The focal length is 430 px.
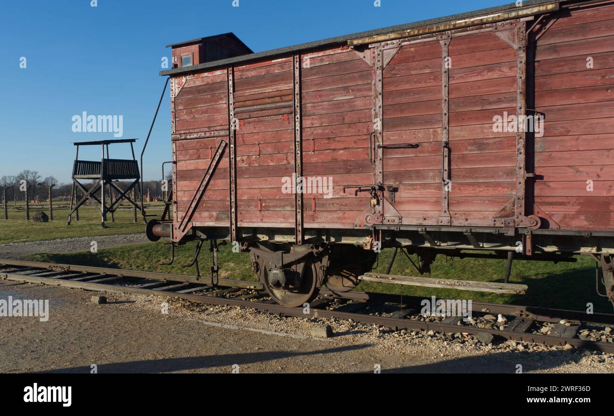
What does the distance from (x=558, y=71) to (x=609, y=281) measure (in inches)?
116

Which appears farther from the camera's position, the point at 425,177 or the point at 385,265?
the point at 385,265

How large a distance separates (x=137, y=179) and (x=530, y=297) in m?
23.8

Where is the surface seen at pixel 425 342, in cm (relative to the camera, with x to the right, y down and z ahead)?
(172, 195, 627)

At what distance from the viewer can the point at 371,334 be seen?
6.71m

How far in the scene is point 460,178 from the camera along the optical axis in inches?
252

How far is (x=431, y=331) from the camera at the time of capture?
673cm

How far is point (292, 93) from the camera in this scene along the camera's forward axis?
7.84 meters

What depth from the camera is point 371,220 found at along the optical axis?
7031 millimetres

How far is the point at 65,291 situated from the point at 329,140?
299 inches

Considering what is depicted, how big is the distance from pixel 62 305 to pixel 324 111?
6.75 m

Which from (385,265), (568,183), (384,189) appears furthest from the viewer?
(385,265)

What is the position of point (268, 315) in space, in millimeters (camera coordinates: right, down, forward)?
(-722, 1982, 8016)

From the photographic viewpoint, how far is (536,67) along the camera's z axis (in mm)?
5945

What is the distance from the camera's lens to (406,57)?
6824 millimetres

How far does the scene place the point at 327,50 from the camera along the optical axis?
7.49 meters

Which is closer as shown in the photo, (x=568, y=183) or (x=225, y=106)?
(x=568, y=183)

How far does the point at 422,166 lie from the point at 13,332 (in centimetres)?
717

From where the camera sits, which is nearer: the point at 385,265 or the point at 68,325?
the point at 68,325

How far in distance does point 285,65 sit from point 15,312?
23.2 ft

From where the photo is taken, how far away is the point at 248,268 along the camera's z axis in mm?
14109

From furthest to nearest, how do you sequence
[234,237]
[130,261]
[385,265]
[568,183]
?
[130,261] > [385,265] > [234,237] > [568,183]

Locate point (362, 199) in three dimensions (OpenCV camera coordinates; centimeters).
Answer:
(93, -14, 717)
